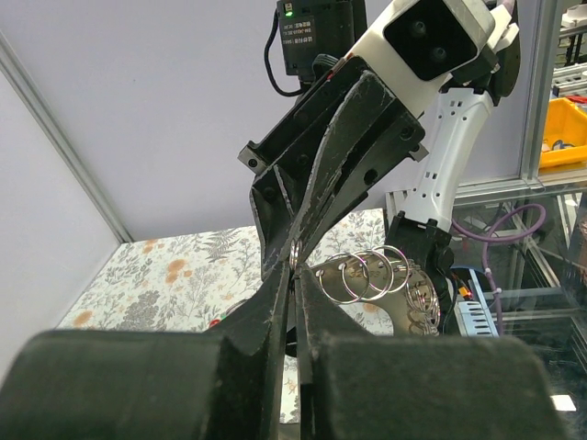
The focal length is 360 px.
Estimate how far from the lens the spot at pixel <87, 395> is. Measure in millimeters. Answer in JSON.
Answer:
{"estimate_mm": 31}
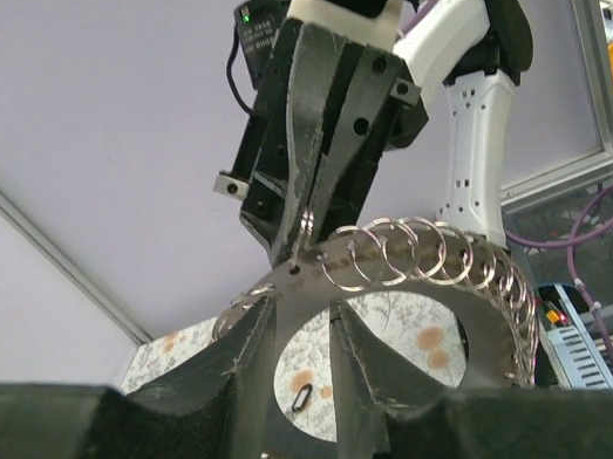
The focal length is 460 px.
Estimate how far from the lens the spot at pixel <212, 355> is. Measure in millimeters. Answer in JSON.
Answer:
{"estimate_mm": 94}
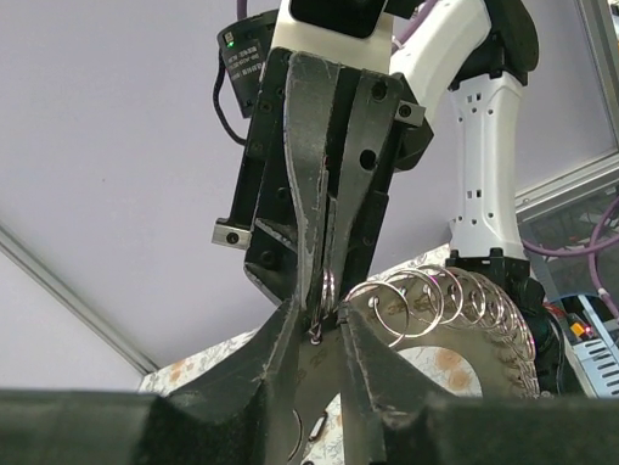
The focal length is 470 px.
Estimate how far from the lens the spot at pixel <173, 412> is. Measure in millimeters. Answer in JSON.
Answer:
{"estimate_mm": 36}
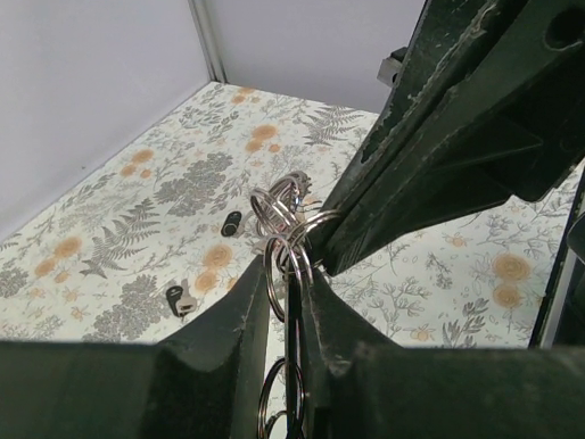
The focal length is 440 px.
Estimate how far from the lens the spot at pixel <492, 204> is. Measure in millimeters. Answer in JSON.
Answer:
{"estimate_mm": 148}
